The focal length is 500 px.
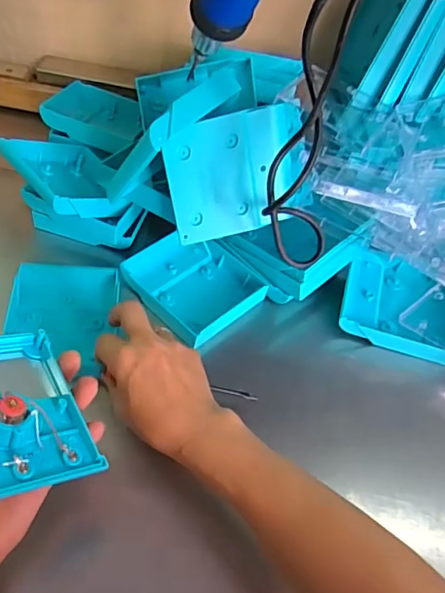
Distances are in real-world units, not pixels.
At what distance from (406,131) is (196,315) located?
0.27m

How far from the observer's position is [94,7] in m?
0.63

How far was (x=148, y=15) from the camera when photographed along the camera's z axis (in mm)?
629

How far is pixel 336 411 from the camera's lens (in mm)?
463

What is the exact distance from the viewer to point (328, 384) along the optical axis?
48.1 cm

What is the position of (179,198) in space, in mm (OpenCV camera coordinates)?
(-43, -86, 468)

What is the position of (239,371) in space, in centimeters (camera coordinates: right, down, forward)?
(1.3, 7.4, 47.2)

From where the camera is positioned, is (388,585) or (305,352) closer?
(388,585)

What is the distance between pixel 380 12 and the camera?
1.901 ft

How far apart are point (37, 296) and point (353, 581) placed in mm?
354

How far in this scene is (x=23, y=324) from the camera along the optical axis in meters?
0.45

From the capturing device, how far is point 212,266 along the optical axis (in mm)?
543

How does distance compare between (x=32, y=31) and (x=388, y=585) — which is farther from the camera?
(x=32, y=31)

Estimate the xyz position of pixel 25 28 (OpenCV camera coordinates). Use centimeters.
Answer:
(-25.9, -34.2, 65.2)

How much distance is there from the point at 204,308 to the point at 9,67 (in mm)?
440

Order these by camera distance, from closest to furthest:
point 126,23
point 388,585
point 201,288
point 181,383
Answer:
point 388,585
point 181,383
point 201,288
point 126,23

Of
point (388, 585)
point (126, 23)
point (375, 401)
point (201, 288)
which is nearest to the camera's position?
point (388, 585)

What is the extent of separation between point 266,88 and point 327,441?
0.34 m

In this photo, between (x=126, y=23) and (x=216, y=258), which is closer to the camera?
(x=216, y=258)

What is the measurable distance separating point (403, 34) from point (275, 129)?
0.16 meters

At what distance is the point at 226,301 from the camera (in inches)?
20.64

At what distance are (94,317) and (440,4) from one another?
0.41m

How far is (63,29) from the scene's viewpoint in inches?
25.25
